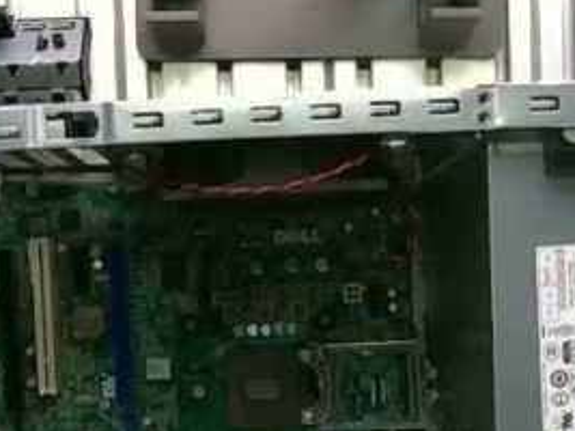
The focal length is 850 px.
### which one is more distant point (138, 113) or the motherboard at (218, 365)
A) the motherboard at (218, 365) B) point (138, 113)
A) the motherboard at (218, 365)

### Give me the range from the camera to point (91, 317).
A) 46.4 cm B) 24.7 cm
A) 46.4 cm

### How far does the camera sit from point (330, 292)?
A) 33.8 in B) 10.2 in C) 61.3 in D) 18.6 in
D) 18.6 in

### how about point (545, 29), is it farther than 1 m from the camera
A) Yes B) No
B) No

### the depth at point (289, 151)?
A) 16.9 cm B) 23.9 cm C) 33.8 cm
C) 33.8 cm

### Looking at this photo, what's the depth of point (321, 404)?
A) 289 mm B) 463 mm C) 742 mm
B) 463 mm

